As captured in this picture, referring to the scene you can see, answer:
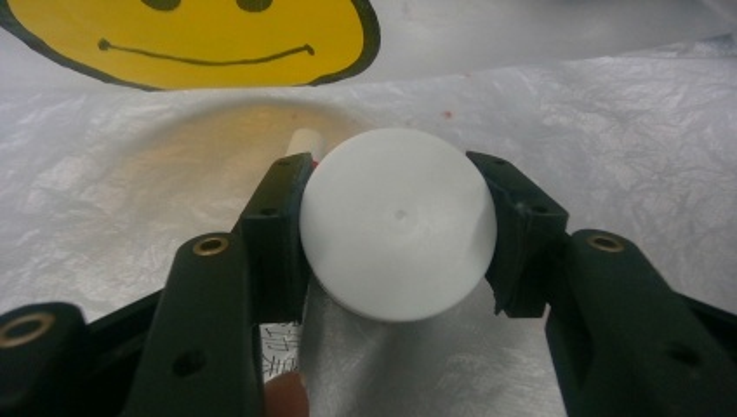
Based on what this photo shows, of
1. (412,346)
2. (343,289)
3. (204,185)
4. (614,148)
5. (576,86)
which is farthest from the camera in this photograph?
(576,86)

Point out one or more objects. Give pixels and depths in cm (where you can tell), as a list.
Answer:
- white round-ended container (397,225): 7.4 cm
- wrinkled bag film (610,131)

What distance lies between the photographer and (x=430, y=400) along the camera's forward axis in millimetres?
106

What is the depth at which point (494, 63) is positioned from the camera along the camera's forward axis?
20.2cm

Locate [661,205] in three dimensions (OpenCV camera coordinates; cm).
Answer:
(11.7, -0.1, 15.0)

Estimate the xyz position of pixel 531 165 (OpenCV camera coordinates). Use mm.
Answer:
(69, -19, 161)

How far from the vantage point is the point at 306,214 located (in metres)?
0.08

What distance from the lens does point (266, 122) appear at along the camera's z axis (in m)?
0.17

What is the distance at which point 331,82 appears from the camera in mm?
184

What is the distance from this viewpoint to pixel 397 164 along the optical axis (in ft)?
0.25

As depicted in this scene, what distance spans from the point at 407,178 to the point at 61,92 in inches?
6.80

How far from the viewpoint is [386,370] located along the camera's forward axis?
110 millimetres

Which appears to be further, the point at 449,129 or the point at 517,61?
the point at 517,61

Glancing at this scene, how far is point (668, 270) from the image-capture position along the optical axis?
0.13m

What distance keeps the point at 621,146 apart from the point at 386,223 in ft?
0.48

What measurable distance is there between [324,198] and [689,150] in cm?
17.6

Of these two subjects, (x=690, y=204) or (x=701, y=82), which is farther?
(x=701, y=82)
